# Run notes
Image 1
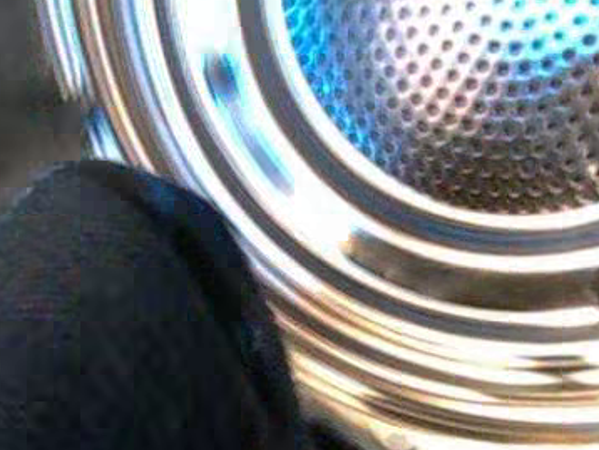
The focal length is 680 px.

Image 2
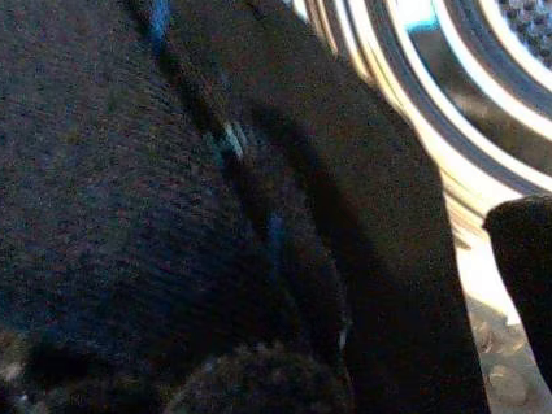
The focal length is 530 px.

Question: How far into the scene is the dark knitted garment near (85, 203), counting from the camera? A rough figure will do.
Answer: 5 cm

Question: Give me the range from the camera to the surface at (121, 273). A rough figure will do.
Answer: 5 cm

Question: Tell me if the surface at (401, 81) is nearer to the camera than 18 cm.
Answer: no

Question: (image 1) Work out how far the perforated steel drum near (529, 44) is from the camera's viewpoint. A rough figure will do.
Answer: 42 cm

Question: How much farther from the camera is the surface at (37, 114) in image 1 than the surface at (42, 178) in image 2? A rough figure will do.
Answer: 41 cm

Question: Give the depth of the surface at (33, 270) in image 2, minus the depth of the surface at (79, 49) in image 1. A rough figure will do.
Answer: -42 cm

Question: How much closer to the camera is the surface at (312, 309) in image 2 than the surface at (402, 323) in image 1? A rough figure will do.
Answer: 39 cm

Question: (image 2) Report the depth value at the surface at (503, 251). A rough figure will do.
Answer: 10 cm

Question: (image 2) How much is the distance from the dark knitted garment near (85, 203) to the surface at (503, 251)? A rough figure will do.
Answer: 8 cm

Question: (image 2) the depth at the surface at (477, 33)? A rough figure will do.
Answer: 42 cm

